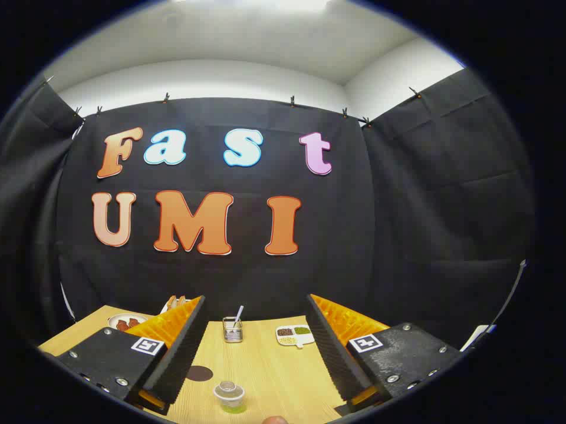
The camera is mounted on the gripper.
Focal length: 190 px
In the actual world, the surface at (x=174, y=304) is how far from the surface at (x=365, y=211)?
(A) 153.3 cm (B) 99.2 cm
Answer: B
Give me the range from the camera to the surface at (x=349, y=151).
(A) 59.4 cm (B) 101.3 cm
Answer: B
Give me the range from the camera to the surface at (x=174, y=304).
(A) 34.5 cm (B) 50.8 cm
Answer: B
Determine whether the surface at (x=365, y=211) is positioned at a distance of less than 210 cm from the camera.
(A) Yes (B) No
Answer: A
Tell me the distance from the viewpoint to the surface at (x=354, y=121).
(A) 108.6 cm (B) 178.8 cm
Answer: A
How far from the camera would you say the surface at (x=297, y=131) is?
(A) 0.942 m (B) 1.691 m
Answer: A
